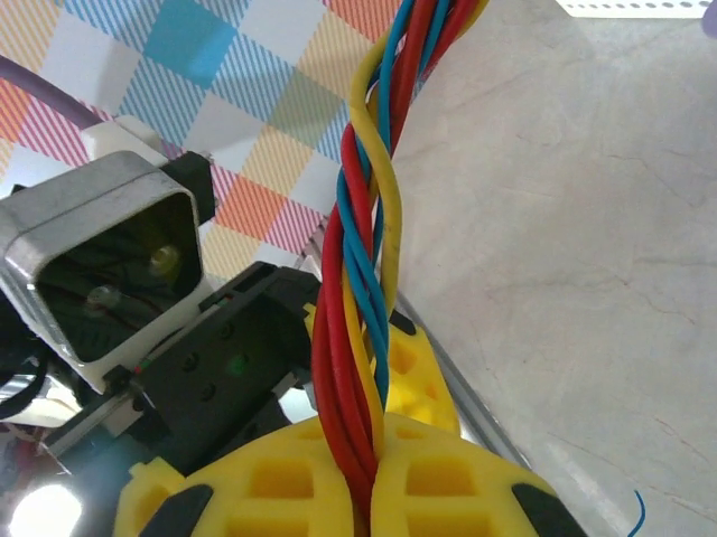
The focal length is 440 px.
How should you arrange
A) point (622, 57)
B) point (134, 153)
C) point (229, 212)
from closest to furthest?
point (134, 153) < point (622, 57) < point (229, 212)

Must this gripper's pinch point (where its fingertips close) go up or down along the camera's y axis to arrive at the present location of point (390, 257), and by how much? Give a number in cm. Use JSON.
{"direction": "up", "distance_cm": 3.7}

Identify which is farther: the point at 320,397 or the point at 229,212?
the point at 229,212

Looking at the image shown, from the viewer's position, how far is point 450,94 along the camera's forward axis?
0.574m

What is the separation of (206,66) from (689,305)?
0.582 metres

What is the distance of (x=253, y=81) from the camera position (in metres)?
0.602

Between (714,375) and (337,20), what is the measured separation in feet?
1.898

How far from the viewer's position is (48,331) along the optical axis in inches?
4.40

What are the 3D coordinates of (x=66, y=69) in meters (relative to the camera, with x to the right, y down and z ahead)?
(-0.346, -0.242, 0.527)

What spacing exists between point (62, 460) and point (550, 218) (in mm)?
385

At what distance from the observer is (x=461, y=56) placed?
1.917 ft

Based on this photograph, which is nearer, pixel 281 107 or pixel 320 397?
pixel 320 397

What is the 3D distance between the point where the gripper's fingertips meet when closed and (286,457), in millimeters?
24

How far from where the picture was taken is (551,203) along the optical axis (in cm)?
39.6

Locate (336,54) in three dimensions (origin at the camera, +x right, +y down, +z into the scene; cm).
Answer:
(-2.4, -30.6, 62.1)

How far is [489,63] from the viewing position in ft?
1.744

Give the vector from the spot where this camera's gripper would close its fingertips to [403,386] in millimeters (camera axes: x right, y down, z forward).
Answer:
(15, 2, 48)

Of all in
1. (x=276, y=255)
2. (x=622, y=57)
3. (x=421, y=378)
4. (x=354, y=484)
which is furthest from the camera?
(x=276, y=255)

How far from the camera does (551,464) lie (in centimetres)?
32.1

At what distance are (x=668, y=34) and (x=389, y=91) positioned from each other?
16.17 inches

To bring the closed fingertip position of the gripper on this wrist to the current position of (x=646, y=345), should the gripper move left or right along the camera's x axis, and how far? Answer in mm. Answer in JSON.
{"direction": "right", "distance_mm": 199}

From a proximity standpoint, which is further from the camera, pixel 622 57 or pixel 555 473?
pixel 622 57

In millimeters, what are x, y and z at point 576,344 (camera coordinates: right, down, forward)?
(172, 57, 336)

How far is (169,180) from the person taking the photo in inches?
4.38

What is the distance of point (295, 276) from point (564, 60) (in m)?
0.414

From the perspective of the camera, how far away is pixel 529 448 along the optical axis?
33.9 centimetres

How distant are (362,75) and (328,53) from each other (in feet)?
1.987
